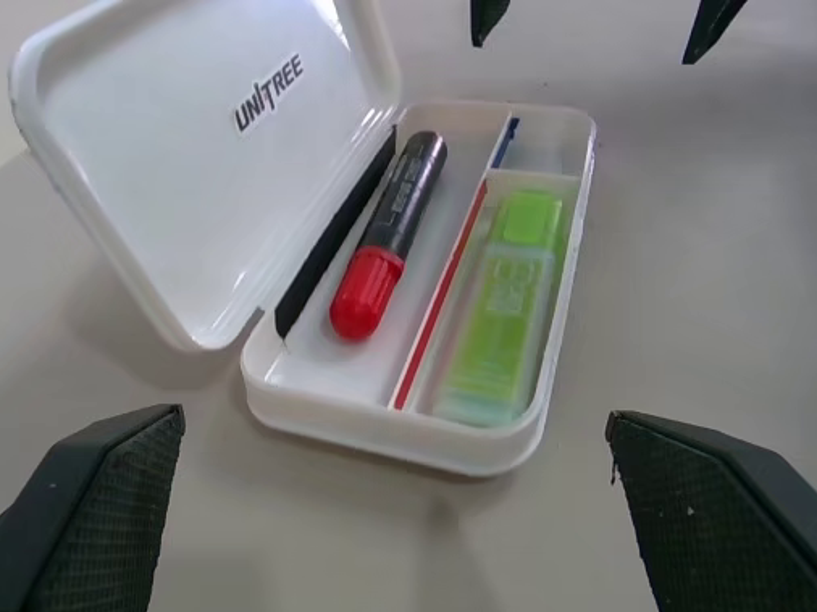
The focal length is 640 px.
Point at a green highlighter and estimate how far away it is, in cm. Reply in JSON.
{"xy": [486, 386], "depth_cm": 16.6}
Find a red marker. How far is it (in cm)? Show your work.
Position in the image: (375, 267)
Edges: (367, 226), (410, 245)
Size in the image = sqrt((410 - 367)^2 + (245 - 226)^2) = 47 px
True size ≈ 1.5 cm
Depth = focal length * true size / size in the image = 640 * 1.5 / 47 = 20.4 cm
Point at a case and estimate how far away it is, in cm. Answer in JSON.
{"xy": [217, 138], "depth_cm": 16.2}
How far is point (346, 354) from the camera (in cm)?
18.8
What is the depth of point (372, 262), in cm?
19.4
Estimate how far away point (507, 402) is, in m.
0.16
